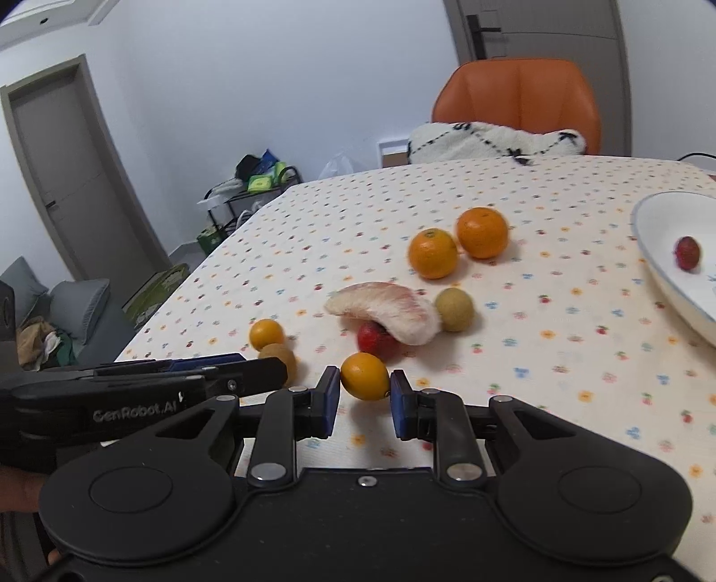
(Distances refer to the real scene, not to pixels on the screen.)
The distance of point (121, 251) from point (618, 175) is about 2.9 metres.
The estimated depth of point (251, 173) from the camera is 1.8 metres.
Between point (248, 159) and point (251, 173), the distance is 0.1 metres.
Looking through the camera, point (121, 251) is about 2.1 metres away.
Of point (192, 235) and point (618, 175), the lower depth value goes to point (618, 175).
Comparing point (627, 129) with point (516, 285), the nearer to the camera is point (516, 285).
In camera coordinates, point (248, 159) has a depth of 1.8 metres.
The distance from point (516, 285) to point (627, 129) is 1.8 metres.
